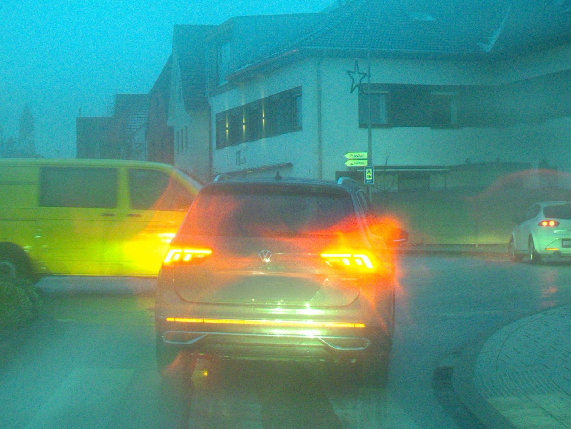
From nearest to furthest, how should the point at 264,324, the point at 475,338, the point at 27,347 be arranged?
the point at 264,324 → the point at 27,347 → the point at 475,338

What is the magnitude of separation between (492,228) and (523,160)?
6.76m

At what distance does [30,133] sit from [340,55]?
31.0 metres

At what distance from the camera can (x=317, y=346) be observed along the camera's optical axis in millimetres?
8805

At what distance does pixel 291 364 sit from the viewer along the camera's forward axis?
887 centimetres

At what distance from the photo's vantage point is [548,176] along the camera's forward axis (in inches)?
1844

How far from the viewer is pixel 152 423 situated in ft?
27.3

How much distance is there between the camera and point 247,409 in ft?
28.9

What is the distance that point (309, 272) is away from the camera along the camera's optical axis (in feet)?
29.3

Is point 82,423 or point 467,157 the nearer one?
point 82,423

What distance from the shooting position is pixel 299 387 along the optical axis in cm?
888

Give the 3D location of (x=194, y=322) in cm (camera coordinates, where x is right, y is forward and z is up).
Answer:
(-65, 893, -77)

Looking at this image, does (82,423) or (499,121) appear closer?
(82,423)

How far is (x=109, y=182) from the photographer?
1767 centimetres

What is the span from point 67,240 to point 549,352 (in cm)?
826

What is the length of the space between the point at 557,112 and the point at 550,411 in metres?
38.2

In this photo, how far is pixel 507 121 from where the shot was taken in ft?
164

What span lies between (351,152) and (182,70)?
93.3ft

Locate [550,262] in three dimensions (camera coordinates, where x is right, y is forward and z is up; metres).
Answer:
(5.83, 27.48, -1.06)

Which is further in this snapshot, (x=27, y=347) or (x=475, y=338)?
(x=475, y=338)

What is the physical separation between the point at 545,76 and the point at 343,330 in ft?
130

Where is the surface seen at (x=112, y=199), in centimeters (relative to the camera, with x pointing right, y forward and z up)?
(-246, 1762, 21)

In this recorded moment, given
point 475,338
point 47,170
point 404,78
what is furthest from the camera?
point 404,78
